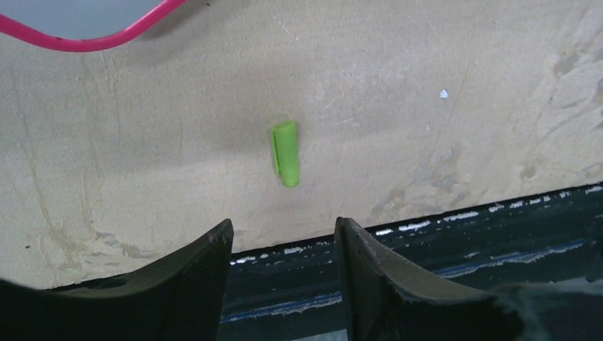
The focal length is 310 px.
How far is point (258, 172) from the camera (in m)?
0.195
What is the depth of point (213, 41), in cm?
15.2
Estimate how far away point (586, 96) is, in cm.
20.5
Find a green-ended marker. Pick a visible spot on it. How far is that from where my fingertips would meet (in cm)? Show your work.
Where the fingertips would meet: pixel (290, 225), depth ≈ 14.8 cm
Green-ended marker: pixel (283, 131), depth ≈ 17.4 cm
Forward = object depth - fingertip depth = 17.4 - 14.8 = 2.6 cm
Right of the fingertips ≈ -0.5 cm
Down from the fingertips ≈ -4.9 cm
Distance = √(forward² + right² + down²) = √(2.6² + (-0.5)² + (-4.9)²) = 5.6 cm
